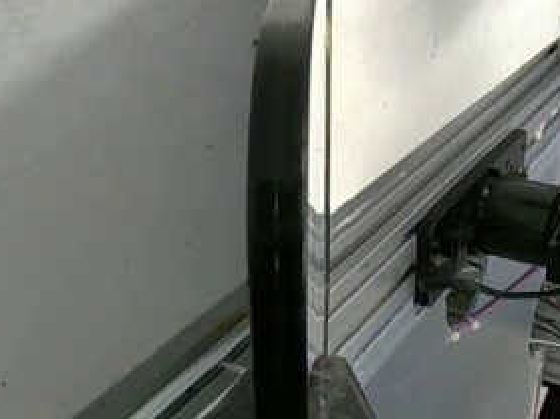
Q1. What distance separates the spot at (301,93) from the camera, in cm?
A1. 8.0

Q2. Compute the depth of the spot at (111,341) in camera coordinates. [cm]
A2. 28.9

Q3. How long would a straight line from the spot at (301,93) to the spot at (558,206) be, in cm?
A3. 51.6

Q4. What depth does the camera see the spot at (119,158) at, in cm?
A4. 27.6

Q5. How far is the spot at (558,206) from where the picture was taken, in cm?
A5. 55.7

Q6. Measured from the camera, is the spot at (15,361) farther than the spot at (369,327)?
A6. No

